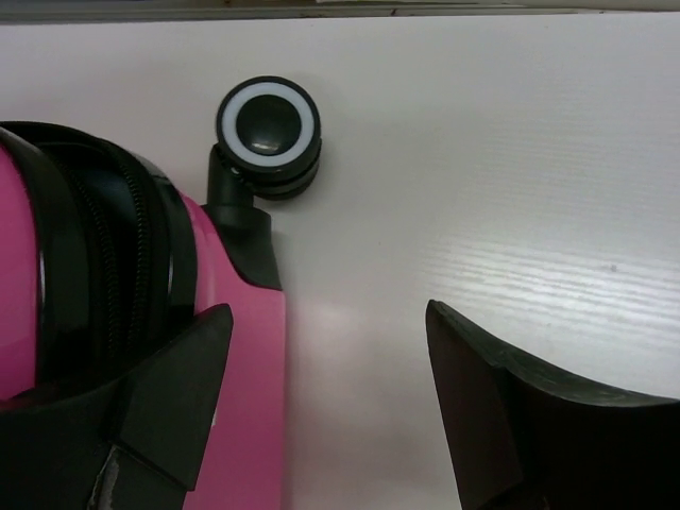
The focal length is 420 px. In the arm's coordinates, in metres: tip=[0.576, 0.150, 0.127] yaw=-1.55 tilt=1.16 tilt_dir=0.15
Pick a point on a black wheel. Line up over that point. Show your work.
Black wheel: pixel (268, 117)
Spot straight below the gripper: (380, 334)
Gap right in the picture: about -0.042 m
Gap up in the picture: about 0.107 m
Picture right, in the arm's axes = (cos(yaw), sin(yaw)) = (cos(-1.55), sin(-1.55)) = (0.021, -1.000)
Picture up, in the arm's axes = (-sin(yaw), cos(yaw)) = (1.000, 0.021)
Move = gap right * picture right + gap up * picture up = -0.042 * (0.021, -1.000) + 0.107 * (1.000, 0.021) = (0.106, 0.044) m
Target = tip + move = (0.576, 0.150) + (0.106, 0.044) = (0.682, 0.194) m
Length of the move = sqrt(0.106^2 + 0.044^2) = 0.115 m
Lined up before moving (within 0.02 m)? 0.115 >= 0.02, so no
